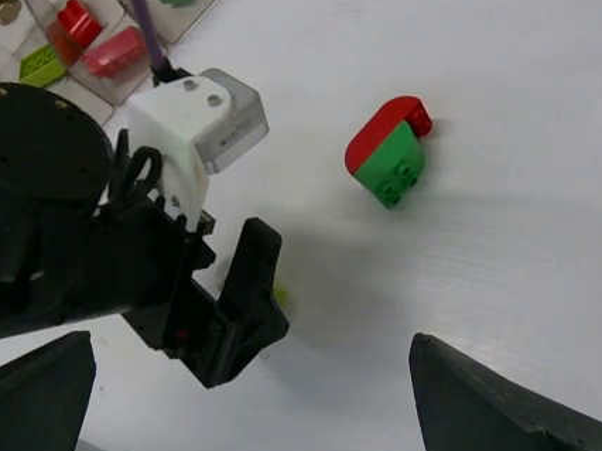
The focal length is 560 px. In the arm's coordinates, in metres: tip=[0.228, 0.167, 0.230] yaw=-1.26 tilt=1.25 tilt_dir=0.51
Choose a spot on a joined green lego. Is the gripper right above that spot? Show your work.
Joined green lego: pixel (392, 170)
Going straight down, the gripper lands at: (453, 409)
Gap right in the picture ≈ -0.015 m
Gap up in the picture ≈ 0.145 m
Picture right, in the arm's axes = (cos(yaw), sin(yaw)) = (cos(-1.26), sin(-1.26)) = (0.306, -0.952)
Picture up, in the arm's axes = (-sin(yaw), cos(yaw)) = (0.952, 0.306)
Move = gap right · picture right + gap up · picture up = -0.015 · (0.306, -0.952) + 0.145 · (0.952, 0.306) = (0.133, 0.059) m
Goal = tip + move = (0.228, 0.167) + (0.133, 0.059) = (0.361, 0.226) m
Distance to move = √(0.133² + 0.059²) = 0.145 m
Lined up (within 0.02 m)? 0.145 ≥ 0.02, so no
